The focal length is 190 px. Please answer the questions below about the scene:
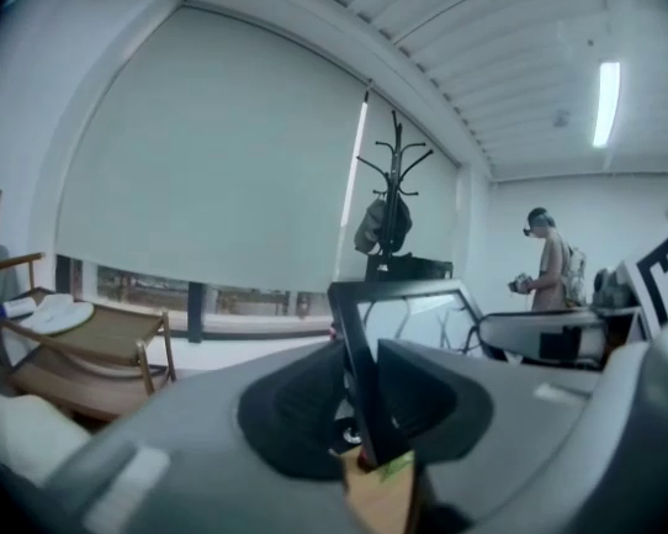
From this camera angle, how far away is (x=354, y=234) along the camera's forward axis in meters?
1.258

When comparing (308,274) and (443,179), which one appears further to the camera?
(443,179)

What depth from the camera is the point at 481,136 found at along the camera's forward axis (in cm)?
156.3

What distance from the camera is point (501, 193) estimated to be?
2126 mm

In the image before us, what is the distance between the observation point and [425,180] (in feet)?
5.200

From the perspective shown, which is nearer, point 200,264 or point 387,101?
point 200,264

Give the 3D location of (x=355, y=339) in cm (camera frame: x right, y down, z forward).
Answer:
(1.3, 4.7, 11.5)

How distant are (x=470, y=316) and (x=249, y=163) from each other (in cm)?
109.0

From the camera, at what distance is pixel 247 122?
0.799 meters

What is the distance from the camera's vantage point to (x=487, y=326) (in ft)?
0.437

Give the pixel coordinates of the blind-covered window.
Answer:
(200, 172)

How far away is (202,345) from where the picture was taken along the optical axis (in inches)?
34.78

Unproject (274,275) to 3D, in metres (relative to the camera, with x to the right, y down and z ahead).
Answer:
(-0.335, 0.051, 1.031)

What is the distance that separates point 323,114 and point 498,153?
2.551 m

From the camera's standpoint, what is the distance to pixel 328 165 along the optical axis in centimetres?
108.5

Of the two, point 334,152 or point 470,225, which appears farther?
point 470,225

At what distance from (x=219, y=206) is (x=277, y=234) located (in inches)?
13.17

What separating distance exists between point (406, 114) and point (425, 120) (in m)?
0.266
